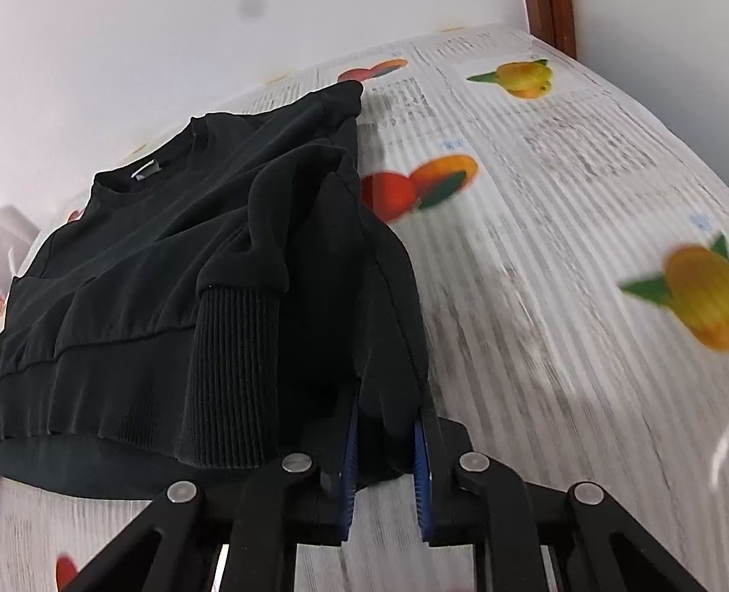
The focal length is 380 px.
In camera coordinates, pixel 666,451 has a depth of 10.1 centimeters.
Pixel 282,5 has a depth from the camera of 38.5 centimeters.
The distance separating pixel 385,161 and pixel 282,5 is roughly 34.1 centimeters.
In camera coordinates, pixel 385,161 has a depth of 25.9 centimeters.
